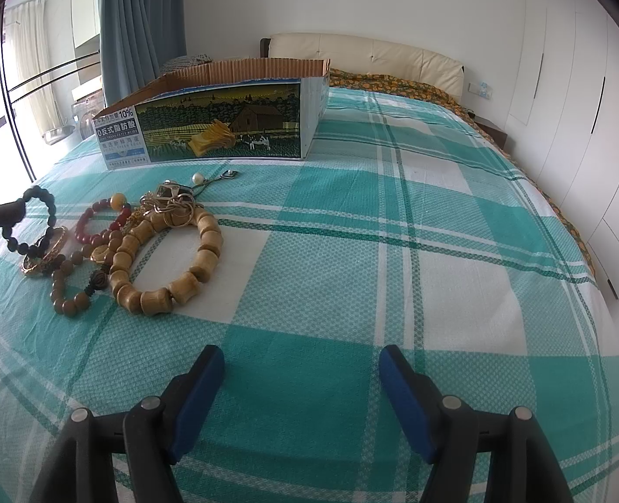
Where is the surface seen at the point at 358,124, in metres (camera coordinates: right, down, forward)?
(0.072, -0.186, 0.357)

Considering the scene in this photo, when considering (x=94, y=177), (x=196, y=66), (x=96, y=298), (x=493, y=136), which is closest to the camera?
(x=96, y=298)

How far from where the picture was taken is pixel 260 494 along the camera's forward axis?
70 millimetres

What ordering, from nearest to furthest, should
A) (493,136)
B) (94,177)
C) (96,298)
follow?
(96,298), (94,177), (493,136)

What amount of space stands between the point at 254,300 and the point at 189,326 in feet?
0.123

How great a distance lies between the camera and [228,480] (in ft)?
0.239

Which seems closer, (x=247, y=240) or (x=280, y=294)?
(x=280, y=294)

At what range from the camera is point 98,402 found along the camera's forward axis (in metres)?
0.086

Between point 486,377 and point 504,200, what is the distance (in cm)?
21.4

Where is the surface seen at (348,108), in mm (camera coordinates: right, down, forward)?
(70, -256, 427)

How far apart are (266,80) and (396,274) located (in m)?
0.193

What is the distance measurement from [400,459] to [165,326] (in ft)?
0.429

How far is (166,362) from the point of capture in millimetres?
108

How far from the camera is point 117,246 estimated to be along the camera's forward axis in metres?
0.153

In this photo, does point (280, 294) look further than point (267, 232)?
No

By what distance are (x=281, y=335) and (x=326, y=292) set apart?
0.035 metres

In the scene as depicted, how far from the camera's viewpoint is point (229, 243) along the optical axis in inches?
6.69

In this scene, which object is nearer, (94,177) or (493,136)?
(94,177)

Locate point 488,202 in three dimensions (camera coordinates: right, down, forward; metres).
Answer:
(0.181, -0.054, 0.226)

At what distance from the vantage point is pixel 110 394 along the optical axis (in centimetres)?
9.1

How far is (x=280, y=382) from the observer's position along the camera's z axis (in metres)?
0.107

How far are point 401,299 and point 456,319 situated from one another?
0.116ft

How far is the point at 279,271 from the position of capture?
0.154 m
